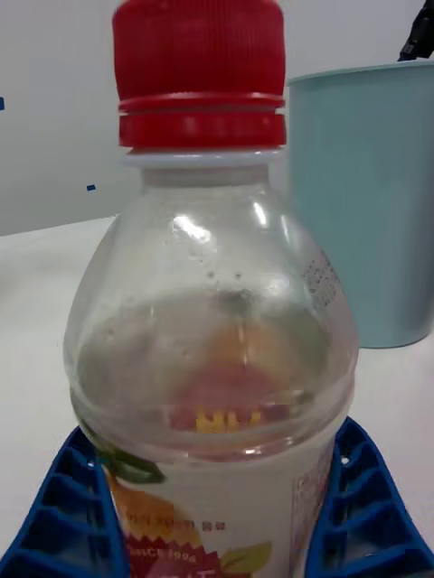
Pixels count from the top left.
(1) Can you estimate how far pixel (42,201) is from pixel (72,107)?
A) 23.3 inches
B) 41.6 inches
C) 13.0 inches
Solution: C
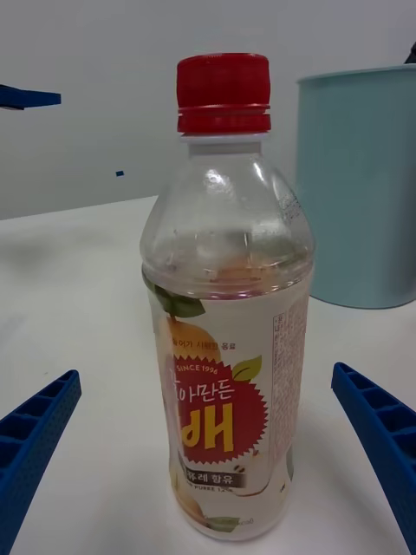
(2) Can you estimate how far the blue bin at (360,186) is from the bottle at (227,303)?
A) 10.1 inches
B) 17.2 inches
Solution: A
